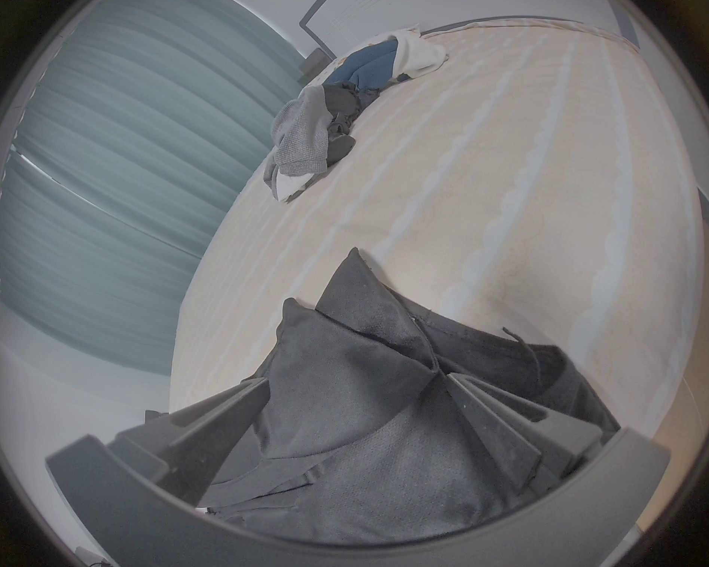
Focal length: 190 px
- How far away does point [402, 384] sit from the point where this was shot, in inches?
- 4.1 in
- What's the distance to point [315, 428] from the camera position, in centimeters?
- 12.7 cm
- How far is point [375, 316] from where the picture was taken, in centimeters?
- 13.6 cm
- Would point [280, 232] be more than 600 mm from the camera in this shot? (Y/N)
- N
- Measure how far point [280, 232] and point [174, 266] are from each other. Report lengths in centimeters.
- 158.6 cm
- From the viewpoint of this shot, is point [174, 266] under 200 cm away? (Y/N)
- Y
